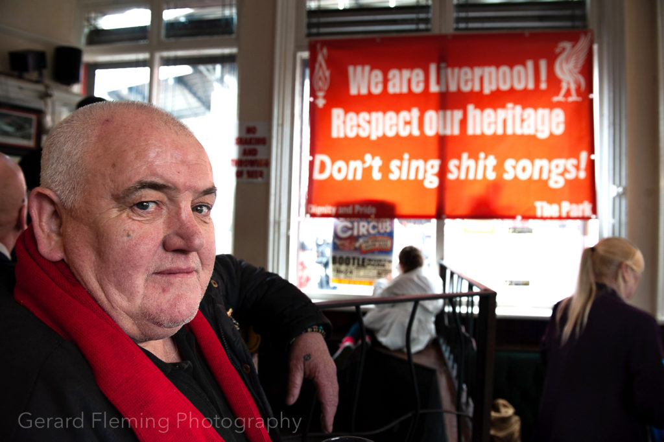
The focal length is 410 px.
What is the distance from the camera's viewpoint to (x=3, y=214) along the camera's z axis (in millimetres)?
1515

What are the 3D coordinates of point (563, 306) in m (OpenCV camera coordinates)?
(1.17, 0.43, 2.05)

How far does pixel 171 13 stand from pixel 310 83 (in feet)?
5.32

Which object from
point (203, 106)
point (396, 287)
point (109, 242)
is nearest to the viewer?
point (109, 242)

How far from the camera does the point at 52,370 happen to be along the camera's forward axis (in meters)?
0.53

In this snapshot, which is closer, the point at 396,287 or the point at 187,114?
the point at 396,287

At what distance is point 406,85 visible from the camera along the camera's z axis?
3.44m

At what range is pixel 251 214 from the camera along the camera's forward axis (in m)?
3.63

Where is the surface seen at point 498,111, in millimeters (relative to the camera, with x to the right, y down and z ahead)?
(1360, -899, 3338)

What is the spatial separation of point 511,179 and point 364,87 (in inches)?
56.7

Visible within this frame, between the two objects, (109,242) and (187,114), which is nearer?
(109,242)

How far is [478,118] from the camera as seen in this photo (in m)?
3.36

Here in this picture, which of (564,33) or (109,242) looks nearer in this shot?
(109,242)

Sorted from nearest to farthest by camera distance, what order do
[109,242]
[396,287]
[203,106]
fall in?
1. [109,242]
2. [396,287]
3. [203,106]

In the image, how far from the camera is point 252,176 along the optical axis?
142 inches

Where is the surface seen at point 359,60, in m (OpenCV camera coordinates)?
(0.24, -1.37, 3.49)

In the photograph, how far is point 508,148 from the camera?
332cm

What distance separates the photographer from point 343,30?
145 inches

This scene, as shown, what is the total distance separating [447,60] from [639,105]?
4.98ft

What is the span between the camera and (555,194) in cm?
328

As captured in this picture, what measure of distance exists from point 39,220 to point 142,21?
4.09m

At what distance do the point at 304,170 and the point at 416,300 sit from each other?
2.38 m

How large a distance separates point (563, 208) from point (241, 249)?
271 centimetres
